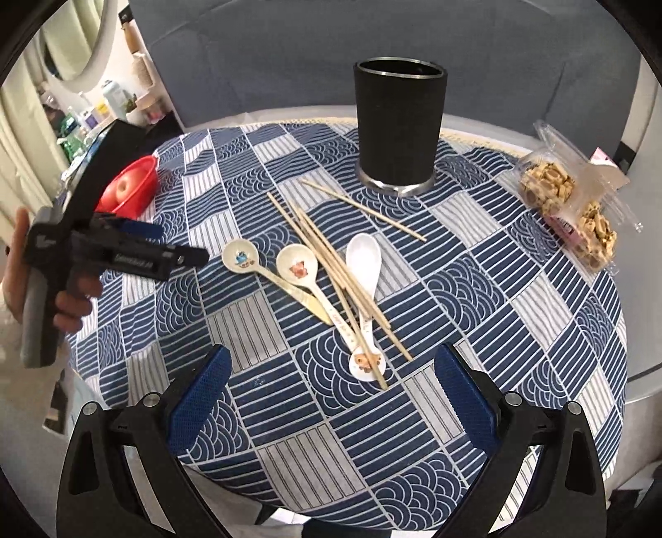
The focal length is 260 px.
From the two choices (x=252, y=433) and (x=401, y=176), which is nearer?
(x=252, y=433)

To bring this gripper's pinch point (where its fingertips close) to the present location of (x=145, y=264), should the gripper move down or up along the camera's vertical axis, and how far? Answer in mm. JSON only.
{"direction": "up", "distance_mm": 44}

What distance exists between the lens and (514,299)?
0.728 feet

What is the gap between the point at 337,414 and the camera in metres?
0.196

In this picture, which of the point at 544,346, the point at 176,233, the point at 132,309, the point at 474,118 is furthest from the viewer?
the point at 474,118

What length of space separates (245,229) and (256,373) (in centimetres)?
18.3

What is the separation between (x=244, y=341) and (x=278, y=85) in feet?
1.722

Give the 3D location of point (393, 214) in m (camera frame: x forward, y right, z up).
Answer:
(0.296, 0.077, 0.073)

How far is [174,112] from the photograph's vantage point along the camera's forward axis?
52.5 centimetres

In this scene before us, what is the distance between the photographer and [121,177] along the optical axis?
327 millimetres

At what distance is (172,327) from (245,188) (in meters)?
0.227

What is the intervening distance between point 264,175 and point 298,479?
39.5cm

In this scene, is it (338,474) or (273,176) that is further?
(273,176)

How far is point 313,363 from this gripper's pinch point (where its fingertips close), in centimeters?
10.4

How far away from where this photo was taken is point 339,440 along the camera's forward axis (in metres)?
0.185

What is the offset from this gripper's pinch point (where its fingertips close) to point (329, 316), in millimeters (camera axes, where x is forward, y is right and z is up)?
(104, -1, -1)

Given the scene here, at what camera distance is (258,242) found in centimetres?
30.0

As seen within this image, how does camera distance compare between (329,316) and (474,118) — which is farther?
(474,118)

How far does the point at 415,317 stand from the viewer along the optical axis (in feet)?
0.757

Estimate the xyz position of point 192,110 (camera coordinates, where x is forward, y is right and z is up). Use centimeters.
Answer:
(51.7, -38.0, 45.6)

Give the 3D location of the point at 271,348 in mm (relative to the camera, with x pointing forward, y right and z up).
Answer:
(233, -56, -70)

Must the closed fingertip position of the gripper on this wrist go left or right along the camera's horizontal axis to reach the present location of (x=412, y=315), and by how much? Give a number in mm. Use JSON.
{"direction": "right", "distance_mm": 77}

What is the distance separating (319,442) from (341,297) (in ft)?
0.443

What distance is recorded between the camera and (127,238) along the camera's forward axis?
135 millimetres

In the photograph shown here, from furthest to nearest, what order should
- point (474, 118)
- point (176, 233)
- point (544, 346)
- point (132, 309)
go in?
point (474, 118)
point (176, 233)
point (132, 309)
point (544, 346)

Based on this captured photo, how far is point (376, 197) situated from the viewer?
1.030 feet

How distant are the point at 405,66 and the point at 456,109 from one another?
23.6cm
